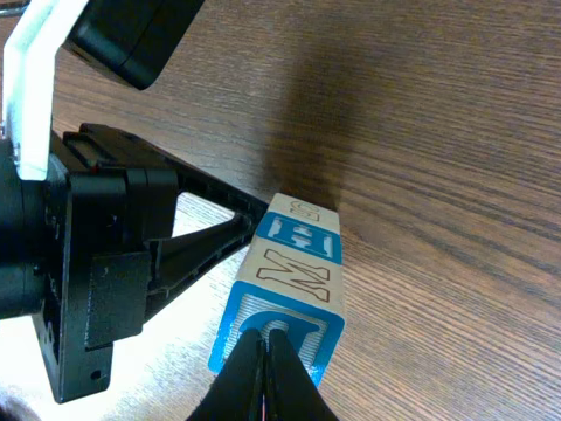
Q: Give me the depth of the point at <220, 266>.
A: That's 21.6 centimetres.
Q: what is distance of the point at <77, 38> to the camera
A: About 9.2 centimetres.
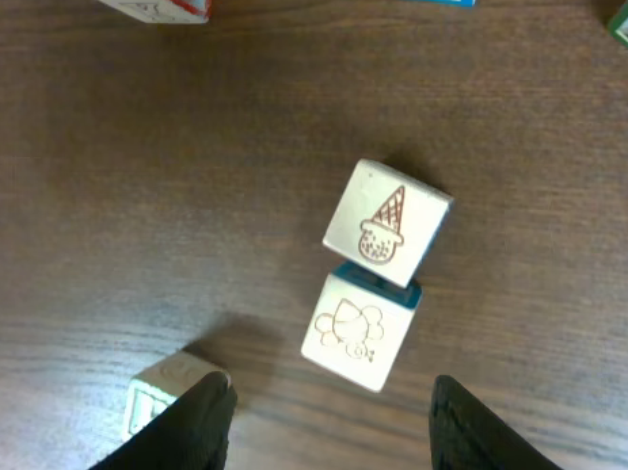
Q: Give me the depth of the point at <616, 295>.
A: That's 14.1 centimetres.
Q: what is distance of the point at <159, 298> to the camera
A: About 20.6 centimetres.
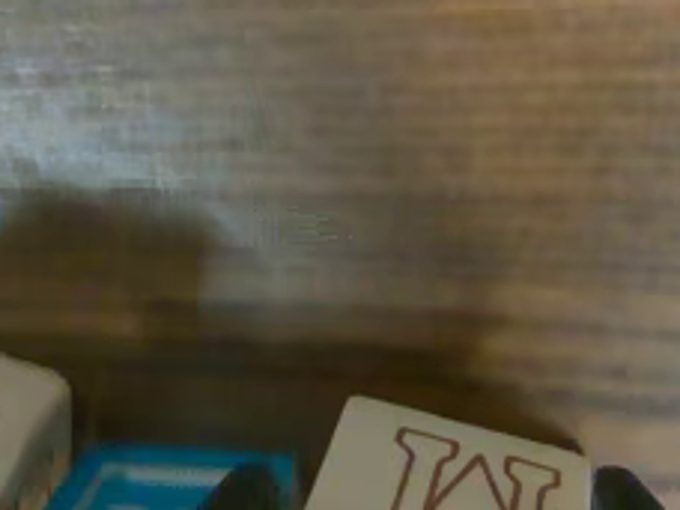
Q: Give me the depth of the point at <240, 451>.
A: That's 13.0 centimetres.
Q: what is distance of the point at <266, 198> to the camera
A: About 11.2 centimetres.
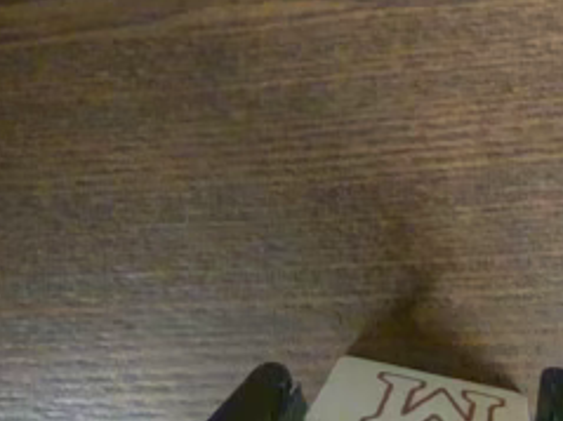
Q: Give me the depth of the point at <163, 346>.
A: That's 13.7 centimetres.
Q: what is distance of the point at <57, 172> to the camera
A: About 13.7 centimetres.
